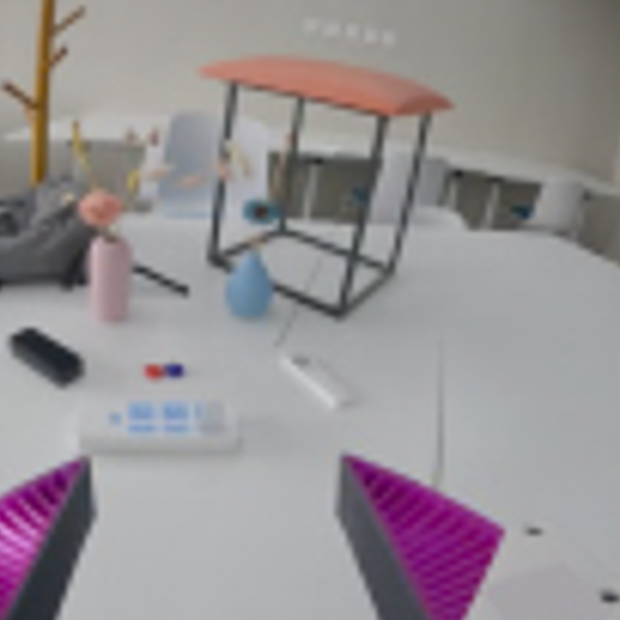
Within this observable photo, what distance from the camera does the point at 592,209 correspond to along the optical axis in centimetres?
441.0

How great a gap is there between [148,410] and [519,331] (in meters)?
0.876

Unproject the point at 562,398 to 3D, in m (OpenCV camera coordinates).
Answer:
(0.502, 0.178, 0.953)

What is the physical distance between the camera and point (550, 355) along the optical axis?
1104 millimetres

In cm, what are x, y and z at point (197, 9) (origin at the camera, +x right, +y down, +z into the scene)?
(-59.5, -172.6, 266.1)

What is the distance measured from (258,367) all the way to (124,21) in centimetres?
259.5

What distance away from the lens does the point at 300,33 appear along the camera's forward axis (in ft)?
9.519

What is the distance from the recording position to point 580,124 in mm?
3787

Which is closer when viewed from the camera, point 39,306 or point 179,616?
point 179,616

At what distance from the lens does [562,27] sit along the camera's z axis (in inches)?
131.27

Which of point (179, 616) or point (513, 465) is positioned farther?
point (513, 465)

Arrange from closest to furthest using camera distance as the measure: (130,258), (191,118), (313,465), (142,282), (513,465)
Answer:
(313,465) → (513,465) → (130,258) → (142,282) → (191,118)

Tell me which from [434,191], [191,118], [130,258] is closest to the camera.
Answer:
[130,258]

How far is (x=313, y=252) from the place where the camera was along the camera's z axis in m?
1.378

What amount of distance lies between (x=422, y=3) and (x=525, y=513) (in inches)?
128.50

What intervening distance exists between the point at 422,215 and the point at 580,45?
3015 millimetres

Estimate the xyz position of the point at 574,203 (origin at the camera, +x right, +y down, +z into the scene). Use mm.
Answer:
(1846, -674, 3278)

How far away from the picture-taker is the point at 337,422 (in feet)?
2.607

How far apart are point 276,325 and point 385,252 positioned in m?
0.569

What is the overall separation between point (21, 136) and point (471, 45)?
293.2 cm

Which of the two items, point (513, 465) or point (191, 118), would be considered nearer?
point (513, 465)

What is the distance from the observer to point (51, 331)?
851mm

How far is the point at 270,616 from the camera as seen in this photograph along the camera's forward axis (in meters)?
0.480
